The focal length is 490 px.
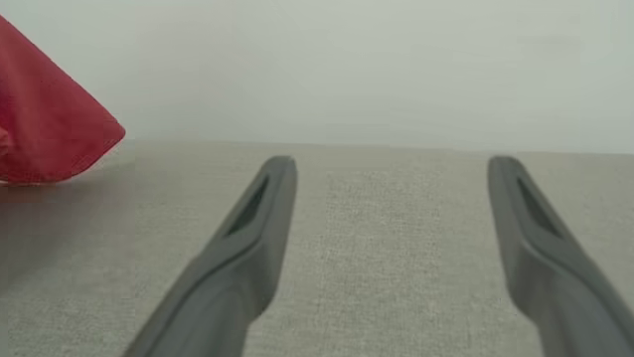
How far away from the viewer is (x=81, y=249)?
1.228ft

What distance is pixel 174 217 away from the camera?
399 mm

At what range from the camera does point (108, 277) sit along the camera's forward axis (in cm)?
34.5

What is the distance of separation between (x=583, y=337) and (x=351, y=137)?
0.608 meters

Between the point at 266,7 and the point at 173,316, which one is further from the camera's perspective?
the point at 266,7

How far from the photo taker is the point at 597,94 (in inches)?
22.21

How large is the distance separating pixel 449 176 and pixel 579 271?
36.0cm

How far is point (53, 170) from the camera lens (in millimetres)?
419

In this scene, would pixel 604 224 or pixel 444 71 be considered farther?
pixel 444 71

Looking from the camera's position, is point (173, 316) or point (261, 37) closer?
point (173, 316)

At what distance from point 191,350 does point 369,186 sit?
1.147 feet

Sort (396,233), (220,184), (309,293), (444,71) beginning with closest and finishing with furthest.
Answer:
(309,293), (396,233), (220,184), (444,71)

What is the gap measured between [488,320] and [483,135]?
39.4 centimetres

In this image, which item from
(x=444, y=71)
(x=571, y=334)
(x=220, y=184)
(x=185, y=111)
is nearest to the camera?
(x=571, y=334)

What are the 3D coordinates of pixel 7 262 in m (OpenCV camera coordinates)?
(-0.214, 0.057, 0.370)

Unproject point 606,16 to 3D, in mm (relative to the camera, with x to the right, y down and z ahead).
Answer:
(339, -191, 517)

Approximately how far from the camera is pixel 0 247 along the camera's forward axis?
0.385 m

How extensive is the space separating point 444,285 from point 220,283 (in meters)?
0.250

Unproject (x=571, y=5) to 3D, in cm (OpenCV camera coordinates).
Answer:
(29.7, -20.3, 51.9)

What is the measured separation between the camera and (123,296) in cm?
32.6

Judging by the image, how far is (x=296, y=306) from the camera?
11.93 inches

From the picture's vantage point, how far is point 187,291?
0.079m

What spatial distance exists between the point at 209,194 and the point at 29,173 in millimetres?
137
